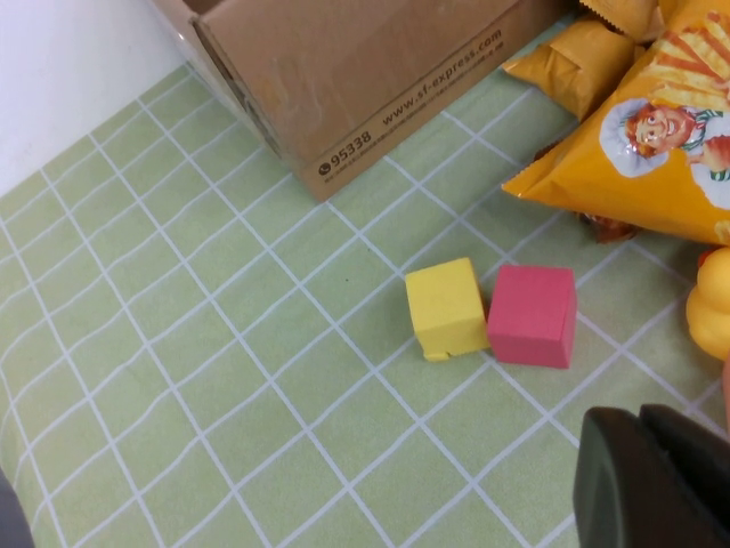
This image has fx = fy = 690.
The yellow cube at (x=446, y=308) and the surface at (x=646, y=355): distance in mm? about 97 mm
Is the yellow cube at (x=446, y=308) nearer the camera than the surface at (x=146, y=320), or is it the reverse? the yellow cube at (x=446, y=308)
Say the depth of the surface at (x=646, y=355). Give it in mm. about 332 mm
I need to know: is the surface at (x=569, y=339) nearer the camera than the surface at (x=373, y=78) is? yes
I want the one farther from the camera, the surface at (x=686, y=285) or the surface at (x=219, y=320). the surface at (x=219, y=320)
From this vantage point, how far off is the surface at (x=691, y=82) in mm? about 283 mm
